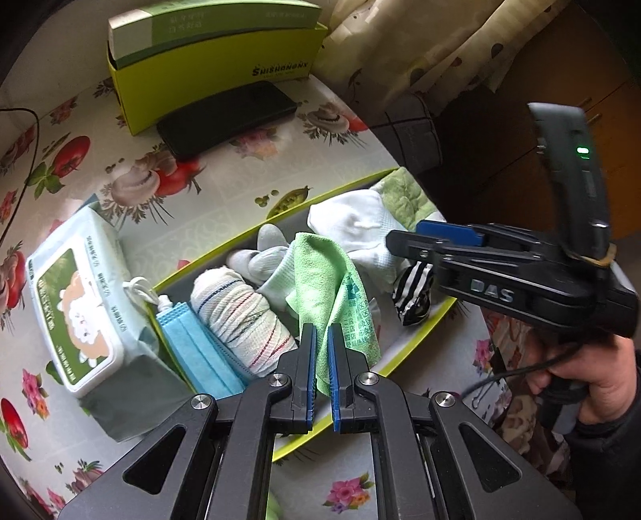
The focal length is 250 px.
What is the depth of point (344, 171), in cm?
26.7
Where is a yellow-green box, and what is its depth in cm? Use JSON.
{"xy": [223, 71], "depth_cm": 20.4}
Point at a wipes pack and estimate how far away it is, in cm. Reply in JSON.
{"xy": [119, 371], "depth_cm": 10.1}
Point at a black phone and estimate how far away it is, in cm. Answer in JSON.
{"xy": [210, 121], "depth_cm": 21.9}
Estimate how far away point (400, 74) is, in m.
0.309
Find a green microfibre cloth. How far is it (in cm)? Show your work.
Pixel: (328, 295)
Endpoints: (298, 319), (366, 295)
Size in pixels = √((366 - 298)² + (319 - 295)²) = 72 px
Physical size ≈ 4.0 cm
Depth = focal length · physical size / size in pixels = 250 · 4.0 / 72 = 13.9 cm
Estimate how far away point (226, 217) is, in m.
0.210
